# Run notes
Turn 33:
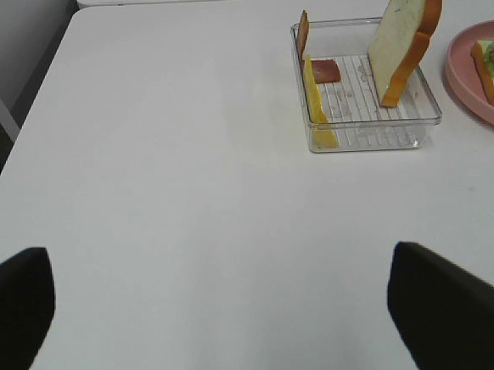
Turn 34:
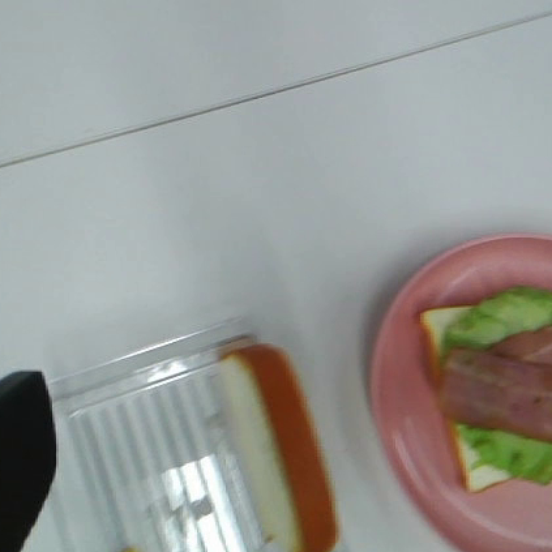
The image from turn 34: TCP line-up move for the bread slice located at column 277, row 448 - 0.013 metres left, then 0.103 metres down.
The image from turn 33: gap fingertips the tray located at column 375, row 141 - 0.376 metres.
